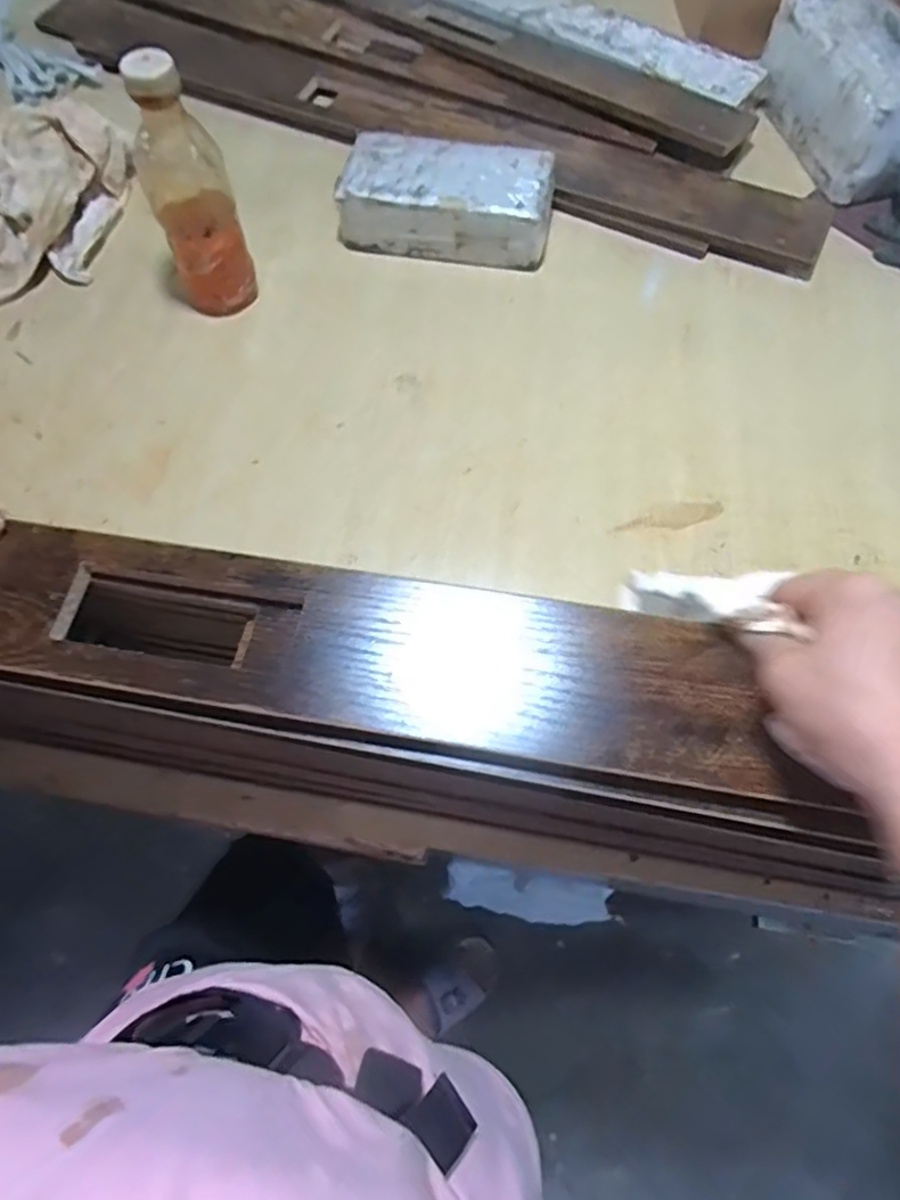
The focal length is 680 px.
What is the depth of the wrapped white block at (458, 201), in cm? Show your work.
Endpoints: (334, 188), (551, 212)
True size ≈ 21.9 cm
Size in the image = sqrt((551 - 334)^2 + (212 - 188)^2) = 218 px
Depth = focal length * true size / size in the image = 680 * 21.9 / 218 = 68.3 cm
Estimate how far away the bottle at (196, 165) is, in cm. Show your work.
Endpoints: (140, 48), (230, 316)
True size ≈ 24.6 cm
Size in the image = sqrt((230 - 140)^2 + (316 - 48)^2) = 283 px
Depth = focal length * true size / size in the image = 680 * 24.6 / 283 = 59.1 cm
